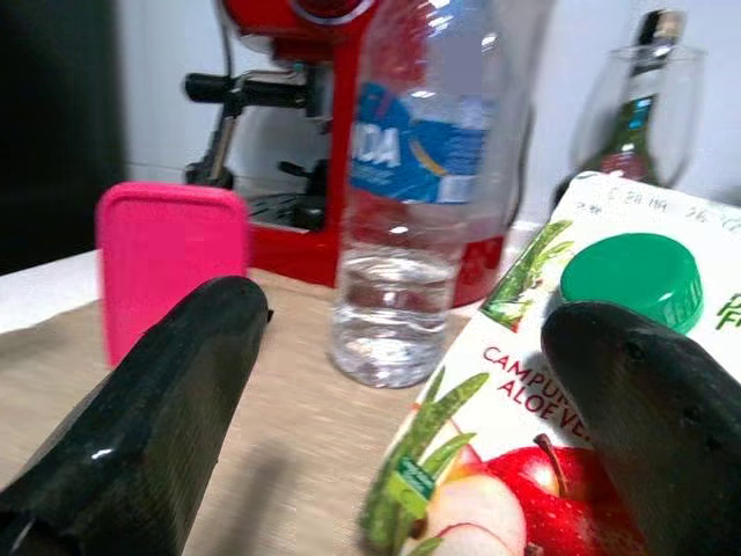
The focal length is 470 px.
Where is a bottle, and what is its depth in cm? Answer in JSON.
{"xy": [431, 51], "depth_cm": 19.7}
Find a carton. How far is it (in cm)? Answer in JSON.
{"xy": [492, 472], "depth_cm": 10.9}
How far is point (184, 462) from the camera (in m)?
0.068
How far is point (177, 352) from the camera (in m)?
0.069
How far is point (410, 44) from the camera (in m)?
0.195
